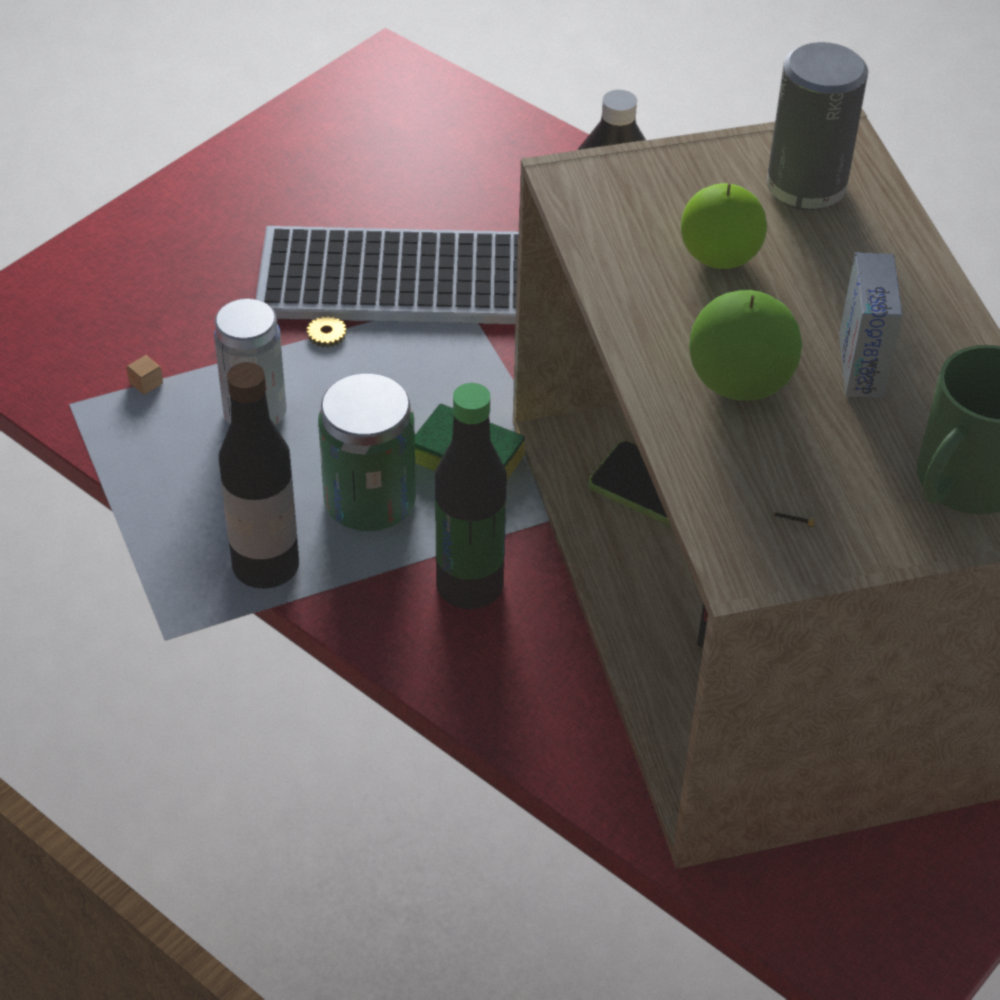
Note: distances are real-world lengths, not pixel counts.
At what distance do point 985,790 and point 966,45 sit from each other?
7.919ft

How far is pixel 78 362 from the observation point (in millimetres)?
1930

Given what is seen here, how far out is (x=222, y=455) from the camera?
1.645 m

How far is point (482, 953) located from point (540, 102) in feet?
5.619

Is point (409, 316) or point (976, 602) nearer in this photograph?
point (976, 602)

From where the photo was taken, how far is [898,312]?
140.9cm

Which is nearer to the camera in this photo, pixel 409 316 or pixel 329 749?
pixel 409 316

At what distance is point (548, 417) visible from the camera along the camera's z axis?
1875 mm

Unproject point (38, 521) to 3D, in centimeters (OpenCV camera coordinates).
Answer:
(-66.4, 3.1, 285.2)

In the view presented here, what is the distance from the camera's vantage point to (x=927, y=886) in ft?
5.081

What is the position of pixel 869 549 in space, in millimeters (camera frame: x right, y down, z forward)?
(255, 34, 1368)

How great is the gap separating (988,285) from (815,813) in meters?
1.874

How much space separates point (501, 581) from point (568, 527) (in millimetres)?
91

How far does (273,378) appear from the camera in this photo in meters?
1.826

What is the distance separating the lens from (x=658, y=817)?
5.198 ft

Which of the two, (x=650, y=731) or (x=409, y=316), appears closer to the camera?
(x=650, y=731)

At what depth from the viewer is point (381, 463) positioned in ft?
5.640

